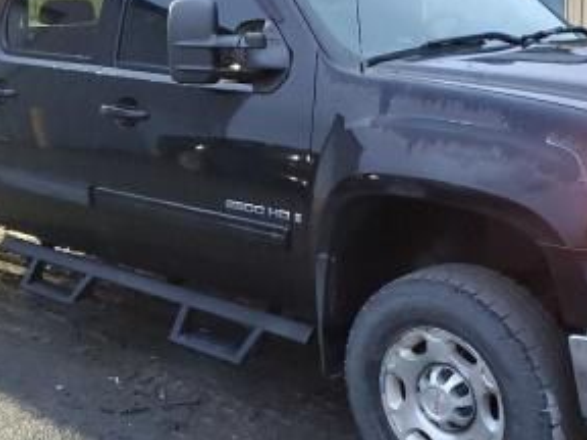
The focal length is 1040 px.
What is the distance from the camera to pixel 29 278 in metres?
5.68

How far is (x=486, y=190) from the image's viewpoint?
320 centimetres

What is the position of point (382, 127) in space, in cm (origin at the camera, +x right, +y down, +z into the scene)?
(30, -31, 351)

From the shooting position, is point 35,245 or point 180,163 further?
point 35,245

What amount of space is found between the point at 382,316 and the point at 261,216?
696 millimetres

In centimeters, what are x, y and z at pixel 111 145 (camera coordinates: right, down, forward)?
(-80, -33, 460)

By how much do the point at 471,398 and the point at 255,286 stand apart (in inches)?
44.6

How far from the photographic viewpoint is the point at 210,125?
412 centimetres

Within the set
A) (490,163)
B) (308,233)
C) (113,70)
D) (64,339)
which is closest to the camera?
(490,163)

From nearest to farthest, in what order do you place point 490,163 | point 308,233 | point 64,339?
1. point 490,163
2. point 308,233
3. point 64,339

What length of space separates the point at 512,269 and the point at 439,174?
48 cm

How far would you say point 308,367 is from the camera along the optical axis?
5046 mm

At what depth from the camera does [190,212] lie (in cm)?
430

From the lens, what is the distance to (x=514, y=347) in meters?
3.20

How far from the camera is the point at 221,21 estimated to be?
4.26 m

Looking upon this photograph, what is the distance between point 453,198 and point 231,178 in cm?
107

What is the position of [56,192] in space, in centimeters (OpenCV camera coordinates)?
(-111, -13, 496)

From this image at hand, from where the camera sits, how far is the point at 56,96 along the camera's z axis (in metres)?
4.85

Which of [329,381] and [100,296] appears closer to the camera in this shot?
[329,381]

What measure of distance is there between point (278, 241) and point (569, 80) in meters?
1.25

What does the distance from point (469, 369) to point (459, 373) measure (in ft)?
0.19

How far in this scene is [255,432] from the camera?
4.28 metres
